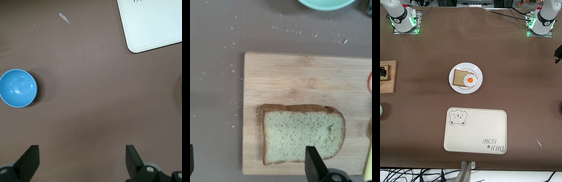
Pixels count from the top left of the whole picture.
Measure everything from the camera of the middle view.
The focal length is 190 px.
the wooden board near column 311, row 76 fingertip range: 18 centimeters
